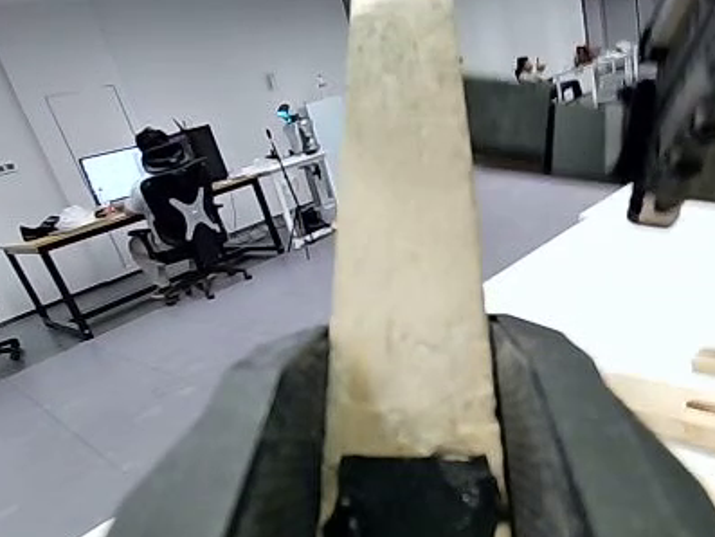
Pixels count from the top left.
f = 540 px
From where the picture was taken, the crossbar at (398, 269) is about 93 millimetres away.
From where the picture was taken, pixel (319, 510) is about 74 millimetres away.
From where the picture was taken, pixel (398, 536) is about 72 millimetres away.
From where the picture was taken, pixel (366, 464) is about 77 millimetres away.
